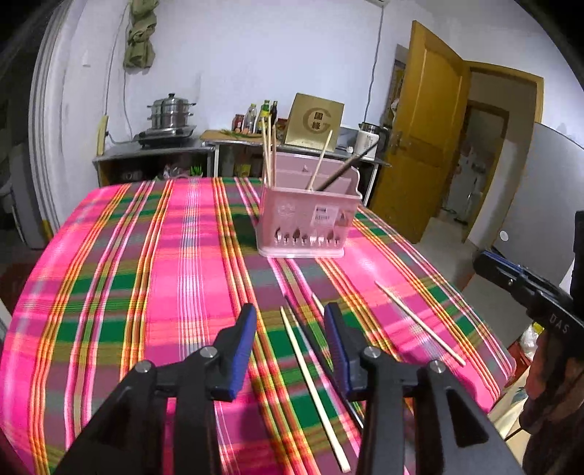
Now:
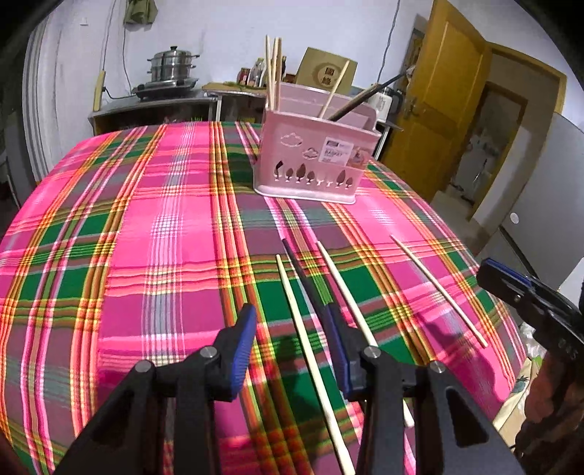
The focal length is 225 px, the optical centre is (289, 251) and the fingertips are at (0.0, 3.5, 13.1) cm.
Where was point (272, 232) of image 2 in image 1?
[276, 288]
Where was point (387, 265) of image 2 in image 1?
[370, 308]
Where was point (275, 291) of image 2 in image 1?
[281, 336]
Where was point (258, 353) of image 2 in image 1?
[271, 383]
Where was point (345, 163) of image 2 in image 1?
[332, 224]
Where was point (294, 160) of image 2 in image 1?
[289, 226]
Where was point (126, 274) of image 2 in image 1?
[161, 327]
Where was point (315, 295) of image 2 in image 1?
[312, 338]
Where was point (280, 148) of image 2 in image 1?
[278, 217]
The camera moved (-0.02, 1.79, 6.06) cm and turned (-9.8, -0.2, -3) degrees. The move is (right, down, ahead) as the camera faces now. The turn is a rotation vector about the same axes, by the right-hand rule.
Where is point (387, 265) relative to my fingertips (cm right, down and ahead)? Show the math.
Match in image 1: (370, 308)
Lens distortion: small
With the camera's turn undone = (370, 308) rotated by (9.8, 0.2, 3) degrees = (366, 272)
Shift in x = 366 − 387 = -21 px
Pixels from centre = 366 − 289 = 77 px
Depth = (focal length × move right − pixels from centre × move ahead) ÷ shift = (225 × (-0.02) − 77 × 6.06) ÷ (-21) = (-4.5 − 466.62) ÷ (-21) = -471.12 ÷ (-21) = 22.4 cm
Right of the camera ≈ 10.5 cm
Down from the camera ≈ 1.5 cm
From the fingertips = (right, down, depth) − fingertips = (10.5, 1.5, 22.4) − (0.0, 3.5, 13.1) = (10.5, -2.0, 9.3) cm
Would the fingertips close on that exact spot? no
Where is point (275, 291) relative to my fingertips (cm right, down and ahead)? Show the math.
Match in image 1: (281, 336)
Lens distortion: small
With the camera's turn undone = (281, 336) rotated by (9.8, 0.2, 3) degrees = (279, 294)
Shift in x = 279 − 275 = 4 px, too small to triangulate
Depth by eye ≈ 18.2 cm
Right of the camera = (x − centre x) × depth ÷ focal length = (275 − 289) × 18.2 ÷ 225 = -1.1 cm
Down from the camera = (y − centre y) × depth ÷ focal length = (291 − 251) × 18.2 ÷ 225 = 3.2 cm
From the fingertips = (right, down, depth) − fingertips = (-1.1, 3.2, 18.2) − (0.0, 3.5, 13.1) = (-1.1, -0.3, 5.1) cm
Would the fingertips close on that exact spot? no
